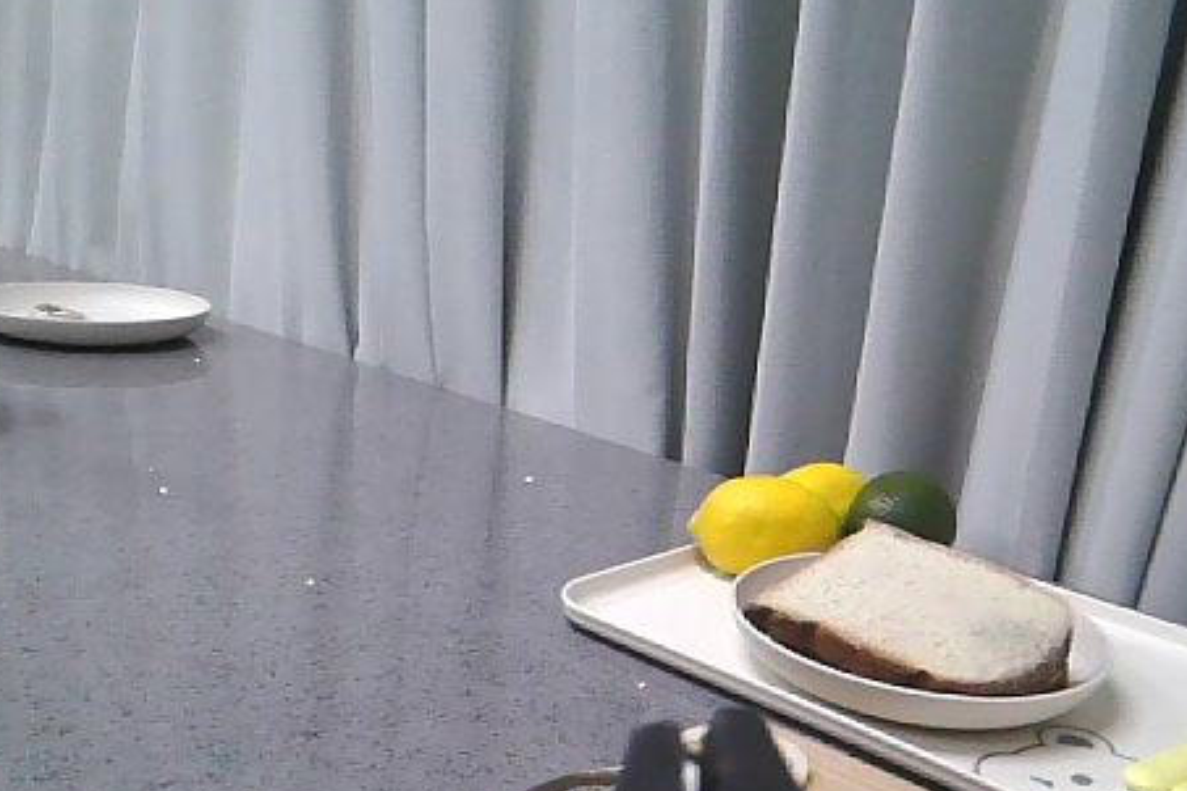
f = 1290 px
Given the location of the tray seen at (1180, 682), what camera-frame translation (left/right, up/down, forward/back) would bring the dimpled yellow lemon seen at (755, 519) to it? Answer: 0.222 m to the right, 0.083 m down and 0.066 m back
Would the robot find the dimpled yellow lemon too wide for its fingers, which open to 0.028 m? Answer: Yep
